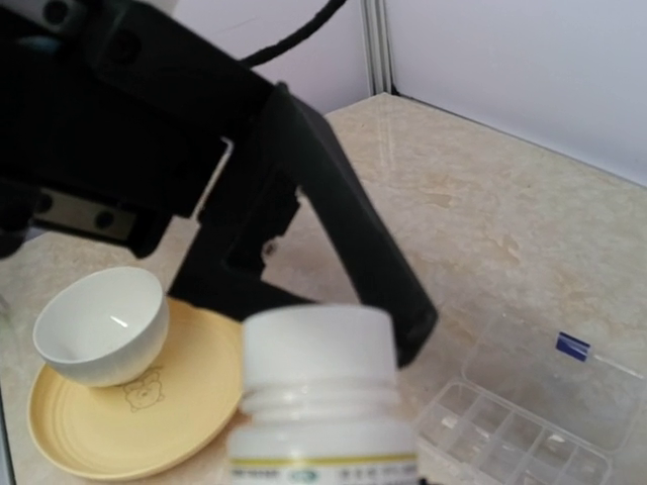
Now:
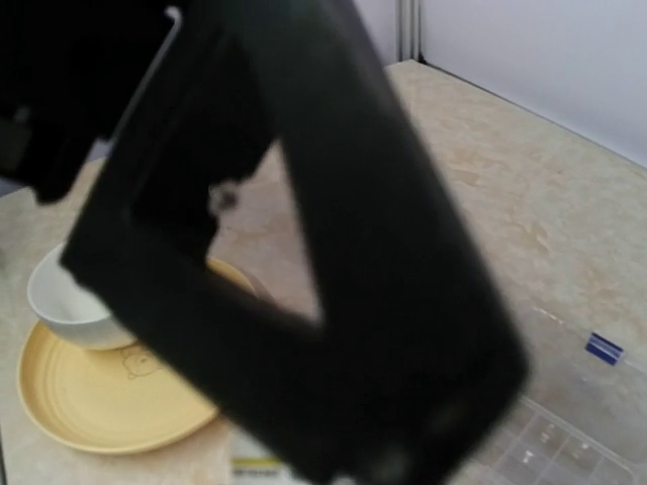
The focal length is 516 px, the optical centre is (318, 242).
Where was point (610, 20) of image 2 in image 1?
[563, 37]
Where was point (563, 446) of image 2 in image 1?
[538, 439]
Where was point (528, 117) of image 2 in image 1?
[497, 137]
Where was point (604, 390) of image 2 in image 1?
[577, 385]
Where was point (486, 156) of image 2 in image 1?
[458, 177]
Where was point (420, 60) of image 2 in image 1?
[392, 91]
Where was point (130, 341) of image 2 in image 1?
[133, 376]
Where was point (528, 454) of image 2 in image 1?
[503, 448]
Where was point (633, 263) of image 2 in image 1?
[602, 264]
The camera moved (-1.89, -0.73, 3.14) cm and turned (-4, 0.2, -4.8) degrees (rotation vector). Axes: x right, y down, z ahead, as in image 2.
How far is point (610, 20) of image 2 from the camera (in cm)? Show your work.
Match in image 1: (563, 37)
Lens distortion: too large to triangulate
Depth by eye ≈ 55.1 cm
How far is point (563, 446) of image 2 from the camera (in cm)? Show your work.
Match in image 1: (538, 439)
Lens distortion: too large to triangulate
Depth by eye ≈ 30.9 cm
